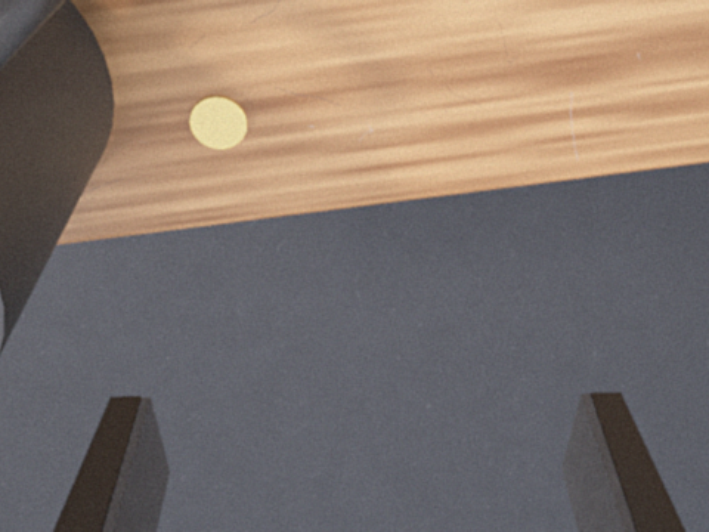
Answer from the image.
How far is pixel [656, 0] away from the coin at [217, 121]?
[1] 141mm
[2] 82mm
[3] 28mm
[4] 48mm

1

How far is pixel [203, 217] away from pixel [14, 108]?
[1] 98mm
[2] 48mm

1

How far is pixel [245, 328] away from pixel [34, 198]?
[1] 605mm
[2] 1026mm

2

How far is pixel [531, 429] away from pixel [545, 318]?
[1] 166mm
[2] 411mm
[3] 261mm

3

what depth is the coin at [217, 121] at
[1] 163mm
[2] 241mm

2

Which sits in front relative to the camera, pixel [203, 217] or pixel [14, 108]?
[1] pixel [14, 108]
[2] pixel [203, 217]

1

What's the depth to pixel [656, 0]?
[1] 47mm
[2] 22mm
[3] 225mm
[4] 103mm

3

